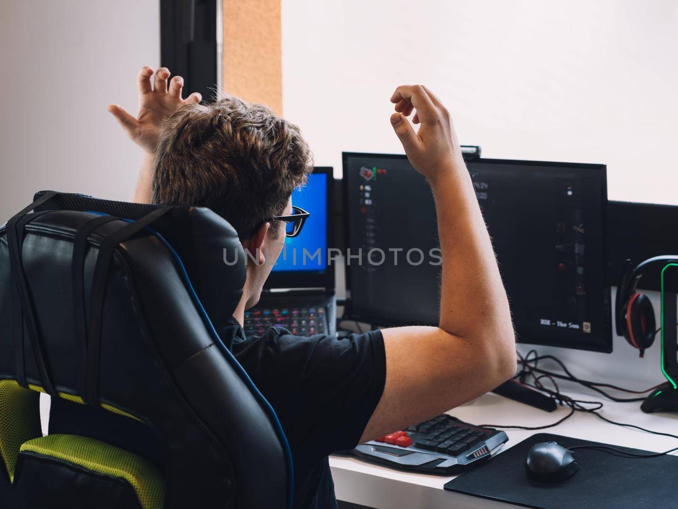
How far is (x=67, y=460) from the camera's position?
75cm

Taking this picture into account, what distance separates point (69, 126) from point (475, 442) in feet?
5.51

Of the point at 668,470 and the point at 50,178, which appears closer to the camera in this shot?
the point at 668,470

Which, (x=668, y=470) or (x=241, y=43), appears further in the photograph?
(x=241, y=43)

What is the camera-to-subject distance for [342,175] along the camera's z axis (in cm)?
184

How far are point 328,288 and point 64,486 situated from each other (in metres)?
1.20

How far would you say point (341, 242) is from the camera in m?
2.12

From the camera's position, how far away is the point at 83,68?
92.7 inches

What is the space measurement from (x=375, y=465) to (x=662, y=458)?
18.2 inches

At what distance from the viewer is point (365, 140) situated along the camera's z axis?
2182 millimetres

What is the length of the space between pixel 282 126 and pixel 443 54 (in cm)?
117

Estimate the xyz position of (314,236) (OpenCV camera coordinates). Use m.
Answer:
(-0.06, -0.04, 1.90)

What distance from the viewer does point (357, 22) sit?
2157mm

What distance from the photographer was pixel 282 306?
71.7 inches

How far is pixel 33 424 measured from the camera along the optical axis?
2.71 ft

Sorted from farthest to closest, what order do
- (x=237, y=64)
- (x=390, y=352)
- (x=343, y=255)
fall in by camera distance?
(x=237, y=64) > (x=343, y=255) > (x=390, y=352)

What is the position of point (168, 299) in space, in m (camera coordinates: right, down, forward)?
(-0.15, 0.04, 0.67)

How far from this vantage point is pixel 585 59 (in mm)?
1797

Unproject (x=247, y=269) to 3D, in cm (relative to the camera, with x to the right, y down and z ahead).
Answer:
(-12, 2, 98)

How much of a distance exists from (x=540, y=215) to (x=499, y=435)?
466 millimetres

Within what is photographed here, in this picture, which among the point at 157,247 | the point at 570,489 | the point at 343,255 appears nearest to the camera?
the point at 157,247

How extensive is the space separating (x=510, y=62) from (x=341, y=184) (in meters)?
0.51

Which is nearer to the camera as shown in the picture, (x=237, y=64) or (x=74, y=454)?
(x=74, y=454)
